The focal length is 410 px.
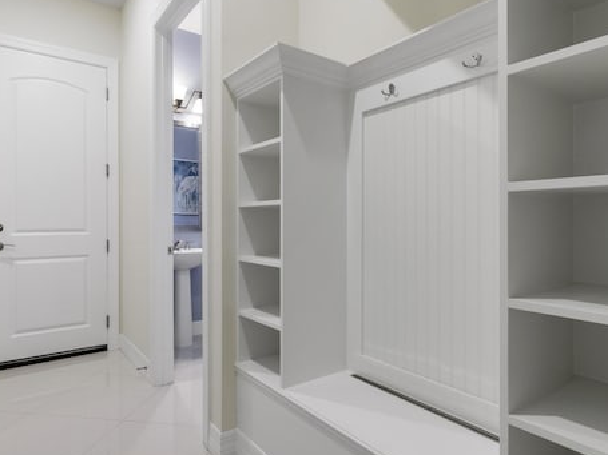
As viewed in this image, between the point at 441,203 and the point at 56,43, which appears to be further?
the point at 56,43

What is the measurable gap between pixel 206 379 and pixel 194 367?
121cm

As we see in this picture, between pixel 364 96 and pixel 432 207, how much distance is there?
59 centimetres

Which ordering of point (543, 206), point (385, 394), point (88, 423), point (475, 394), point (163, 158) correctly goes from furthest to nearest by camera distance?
point (163, 158), point (88, 423), point (385, 394), point (475, 394), point (543, 206)

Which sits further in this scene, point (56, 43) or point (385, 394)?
point (56, 43)

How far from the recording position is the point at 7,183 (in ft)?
10.2

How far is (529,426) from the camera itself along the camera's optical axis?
875mm

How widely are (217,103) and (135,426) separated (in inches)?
69.8

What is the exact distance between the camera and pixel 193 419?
91.0 inches

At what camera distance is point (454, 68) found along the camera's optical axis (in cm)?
135

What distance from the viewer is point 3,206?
3.09m

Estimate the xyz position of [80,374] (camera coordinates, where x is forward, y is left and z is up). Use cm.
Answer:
(300, 162, -107)

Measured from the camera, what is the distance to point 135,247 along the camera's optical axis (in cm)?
322

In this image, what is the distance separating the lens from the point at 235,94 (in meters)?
1.92

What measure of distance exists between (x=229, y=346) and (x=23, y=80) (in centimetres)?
277

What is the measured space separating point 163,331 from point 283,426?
1483 millimetres

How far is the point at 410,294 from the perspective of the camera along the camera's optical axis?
1.55m

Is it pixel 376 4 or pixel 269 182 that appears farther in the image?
pixel 269 182

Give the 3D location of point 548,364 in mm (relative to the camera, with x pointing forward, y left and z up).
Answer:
(1016, -608, -342)

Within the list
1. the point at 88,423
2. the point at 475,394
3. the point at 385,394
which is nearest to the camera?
the point at 475,394

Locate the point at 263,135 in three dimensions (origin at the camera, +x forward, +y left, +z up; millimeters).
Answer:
(2032, 198, 460)

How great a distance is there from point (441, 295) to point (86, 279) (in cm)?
305

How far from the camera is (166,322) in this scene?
282cm
